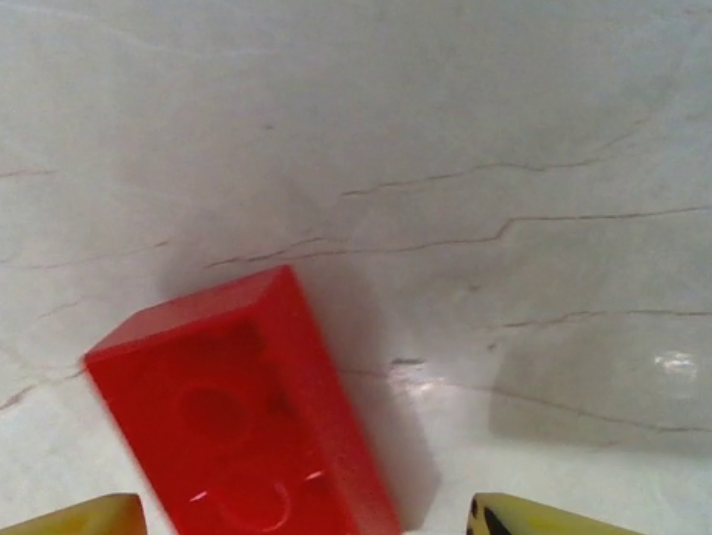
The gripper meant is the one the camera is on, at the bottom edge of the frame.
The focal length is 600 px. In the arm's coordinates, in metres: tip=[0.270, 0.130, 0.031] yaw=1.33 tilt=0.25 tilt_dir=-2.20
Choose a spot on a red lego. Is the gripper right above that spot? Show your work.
Red lego: at (250, 466)
Where the gripper would land: (305, 525)
Offset right in the picture ≈ -0.008 m
Offset up in the picture ≈ 0.010 m
Picture right, in the arm's axes = (cos(yaw), sin(yaw)) = (cos(1.33), sin(1.33)) = (0.238, 0.971)
Picture up, in the arm's axes = (-sin(yaw), cos(yaw)) = (-0.971, 0.238)
Move = offset right * picture right + offset up * picture up = -0.008 * (0.238, 0.971) + 0.010 * (-0.971, 0.238) = (-0.012, -0.005) m
New position = tip + move = (0.270, 0.130) + (-0.012, -0.005) = (0.258, 0.125) m
Length of the move = sqrt((-0.012)^2 + (-0.005)^2) = 0.013 m
Lined up (within 0.02 m)? 0.013 < 0.02, so yes
